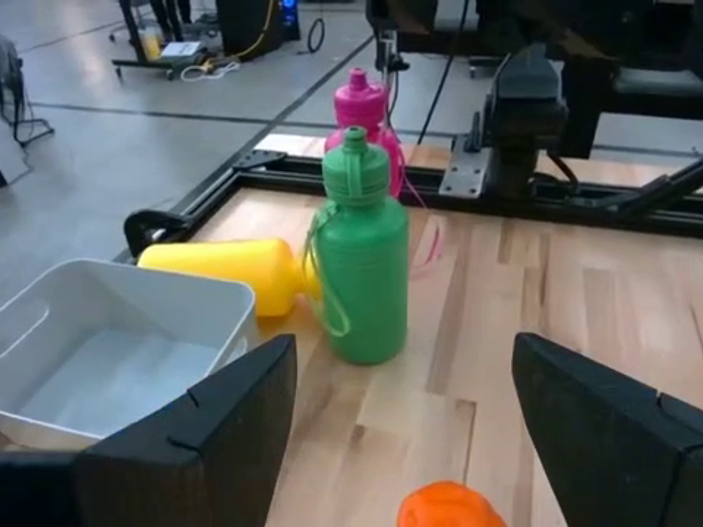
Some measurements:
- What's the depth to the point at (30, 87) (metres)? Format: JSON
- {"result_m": 4.049}
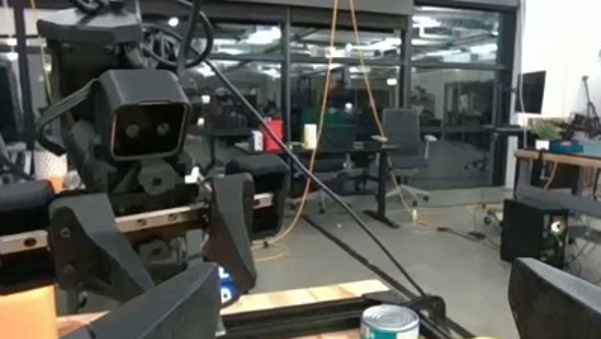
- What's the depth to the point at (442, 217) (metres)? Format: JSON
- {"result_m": 4.974}
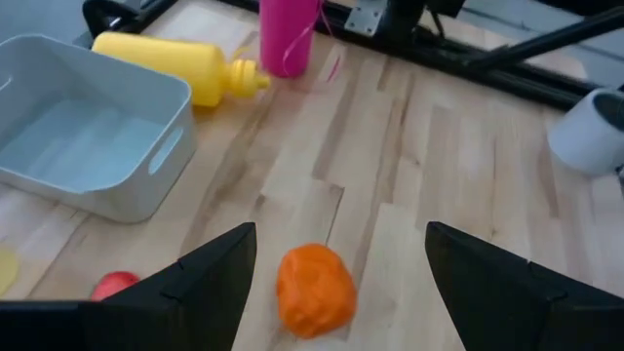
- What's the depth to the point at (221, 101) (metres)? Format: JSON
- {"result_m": 0.413}
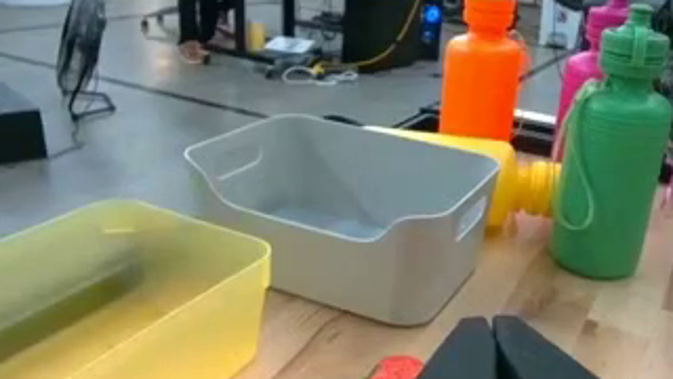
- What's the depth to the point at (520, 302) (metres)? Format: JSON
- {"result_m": 0.461}
